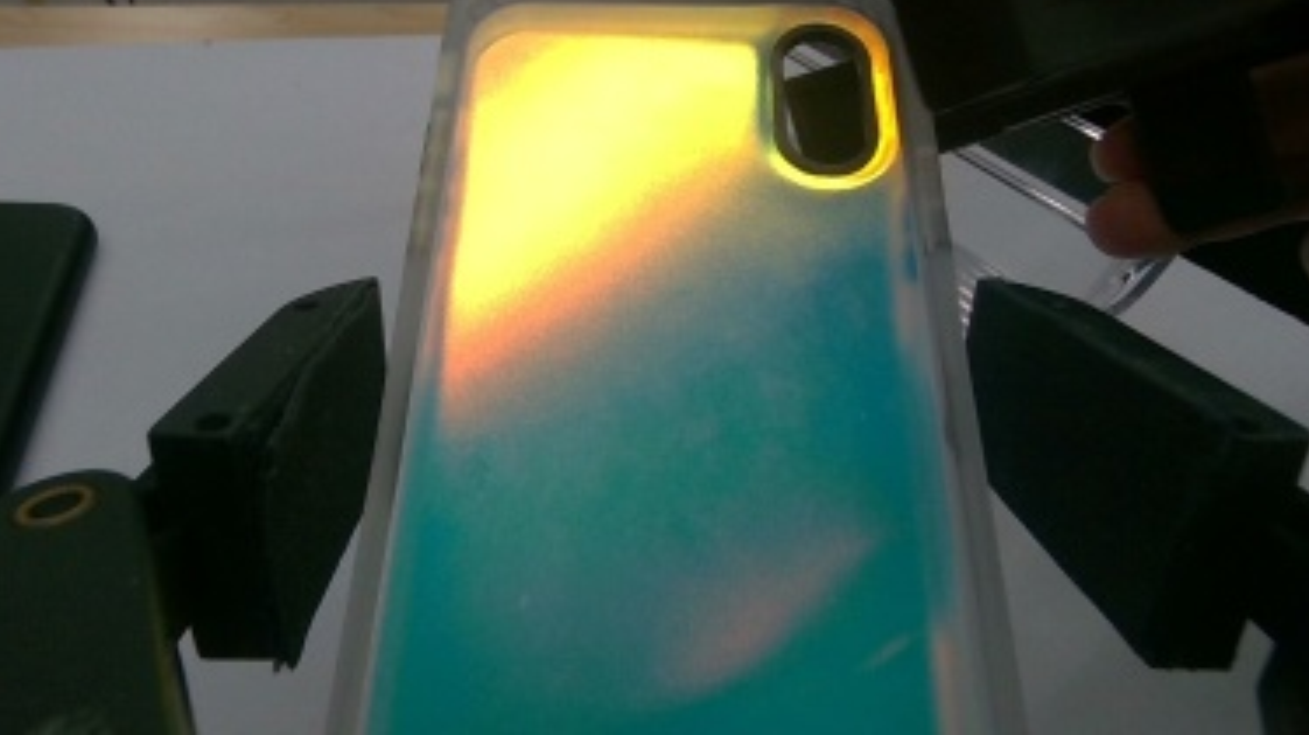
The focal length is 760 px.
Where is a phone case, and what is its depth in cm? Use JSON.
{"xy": [673, 540], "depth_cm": 7.5}
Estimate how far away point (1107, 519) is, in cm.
7.5
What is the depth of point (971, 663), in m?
0.07
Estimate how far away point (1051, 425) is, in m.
0.08
